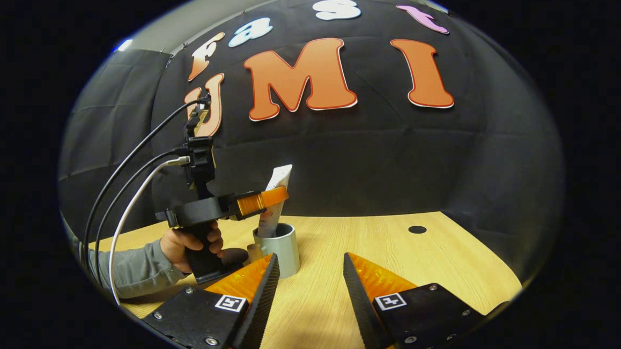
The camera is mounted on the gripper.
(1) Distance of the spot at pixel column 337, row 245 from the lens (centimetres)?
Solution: 34.5 centimetres
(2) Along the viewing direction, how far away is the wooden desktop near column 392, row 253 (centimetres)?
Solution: 27.2 centimetres
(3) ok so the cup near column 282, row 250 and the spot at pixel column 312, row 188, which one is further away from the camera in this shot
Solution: the spot at pixel column 312, row 188
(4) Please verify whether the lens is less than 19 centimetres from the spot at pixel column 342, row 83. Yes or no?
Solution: no
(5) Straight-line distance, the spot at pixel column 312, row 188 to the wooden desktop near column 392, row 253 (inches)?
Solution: 12.7 inches
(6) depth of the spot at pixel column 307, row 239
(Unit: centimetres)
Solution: 38.8 centimetres
